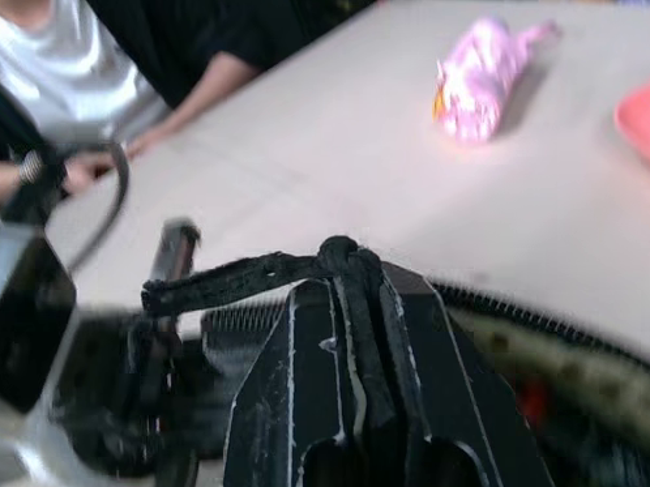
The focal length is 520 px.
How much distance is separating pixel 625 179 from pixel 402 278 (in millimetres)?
331

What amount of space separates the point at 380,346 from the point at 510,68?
1.316 ft

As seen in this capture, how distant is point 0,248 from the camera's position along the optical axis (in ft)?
0.415

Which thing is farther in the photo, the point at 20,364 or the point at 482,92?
the point at 482,92

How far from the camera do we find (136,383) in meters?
0.160

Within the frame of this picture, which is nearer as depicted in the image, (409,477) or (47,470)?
(409,477)

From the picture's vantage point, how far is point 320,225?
16.30 inches

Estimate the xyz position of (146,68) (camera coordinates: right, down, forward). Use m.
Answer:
(-0.294, -0.289, 0.829)

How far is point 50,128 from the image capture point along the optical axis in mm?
822

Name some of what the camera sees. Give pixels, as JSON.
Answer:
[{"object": "red marker", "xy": [530, 402]}]

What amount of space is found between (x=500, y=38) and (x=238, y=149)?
280 mm

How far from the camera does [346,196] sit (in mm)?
430

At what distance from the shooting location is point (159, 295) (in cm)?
12.1

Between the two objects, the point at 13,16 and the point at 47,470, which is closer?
the point at 47,470

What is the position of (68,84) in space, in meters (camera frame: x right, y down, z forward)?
(-0.410, -0.255, 0.795)

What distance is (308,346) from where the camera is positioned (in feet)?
0.227

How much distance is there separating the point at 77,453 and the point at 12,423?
30 mm

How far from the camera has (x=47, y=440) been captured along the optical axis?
145mm
